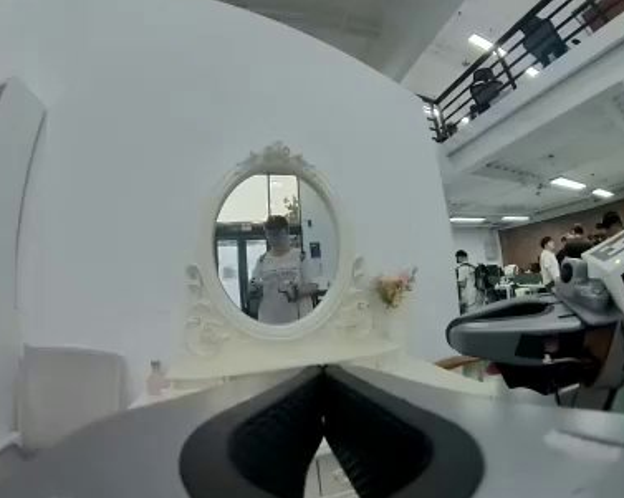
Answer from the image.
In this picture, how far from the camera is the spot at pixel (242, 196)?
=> ~89.6 centimeters
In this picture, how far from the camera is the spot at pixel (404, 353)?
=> ~81.8 centimeters
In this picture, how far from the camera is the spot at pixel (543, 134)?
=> ~215.0 centimeters
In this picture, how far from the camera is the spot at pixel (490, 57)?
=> ~247.5 centimeters
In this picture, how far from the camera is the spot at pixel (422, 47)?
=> ~298.5 centimeters
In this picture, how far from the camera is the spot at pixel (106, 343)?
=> ~71.1 centimeters
